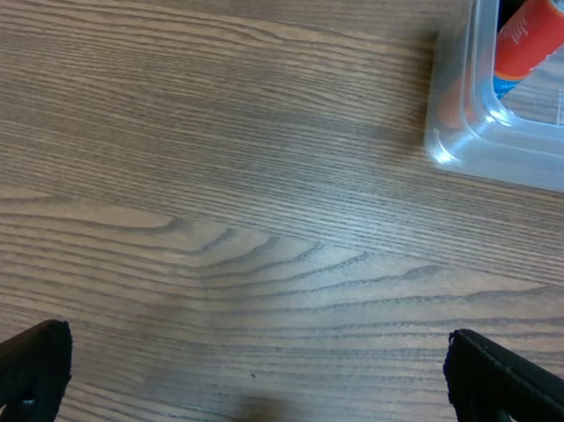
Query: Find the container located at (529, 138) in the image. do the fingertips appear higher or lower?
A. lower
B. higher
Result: A.
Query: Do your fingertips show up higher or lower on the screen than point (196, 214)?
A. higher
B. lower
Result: B.
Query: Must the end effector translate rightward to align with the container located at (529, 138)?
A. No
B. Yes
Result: B.
